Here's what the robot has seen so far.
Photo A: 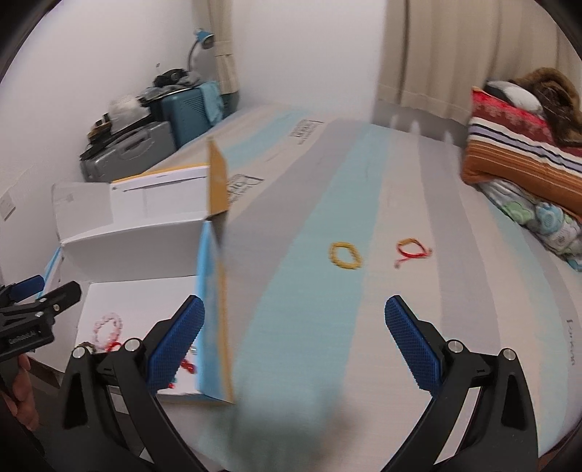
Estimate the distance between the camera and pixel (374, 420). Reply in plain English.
Estimated at 20.1cm.

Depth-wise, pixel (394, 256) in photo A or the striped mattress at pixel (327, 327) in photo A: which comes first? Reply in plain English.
Pretty sure it's the striped mattress at pixel (327, 327) in photo A.

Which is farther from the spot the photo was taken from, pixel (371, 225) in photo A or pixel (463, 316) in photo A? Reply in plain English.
I think pixel (371, 225) in photo A.

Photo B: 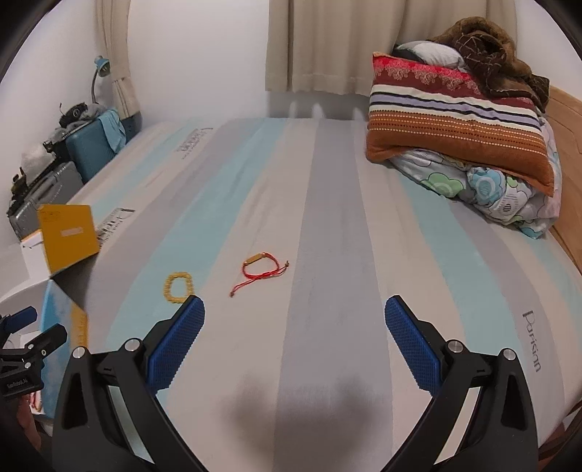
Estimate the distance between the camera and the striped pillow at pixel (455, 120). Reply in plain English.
It's about 46.3cm away.

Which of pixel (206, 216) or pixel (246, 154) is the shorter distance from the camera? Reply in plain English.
Should be pixel (206, 216).

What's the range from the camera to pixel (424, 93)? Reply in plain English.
Roughly 53.2cm.

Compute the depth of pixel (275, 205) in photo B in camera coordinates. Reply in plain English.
The camera is 52.9cm from pixel (275, 205) in photo B.

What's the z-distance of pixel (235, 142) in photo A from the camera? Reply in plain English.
Depth: 85.6cm.

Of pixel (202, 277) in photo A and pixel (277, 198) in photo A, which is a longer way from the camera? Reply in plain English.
The farther one is pixel (277, 198) in photo A.

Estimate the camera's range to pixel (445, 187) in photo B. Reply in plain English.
About 59.1cm.

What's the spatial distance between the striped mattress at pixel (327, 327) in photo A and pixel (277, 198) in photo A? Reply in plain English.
Best guess: 35.7cm.

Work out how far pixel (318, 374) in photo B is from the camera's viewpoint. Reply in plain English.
Roughly 25.2cm.

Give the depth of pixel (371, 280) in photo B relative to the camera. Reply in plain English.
I'd estimate 36.8cm.

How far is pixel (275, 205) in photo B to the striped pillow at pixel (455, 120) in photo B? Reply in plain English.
57.5cm or so.

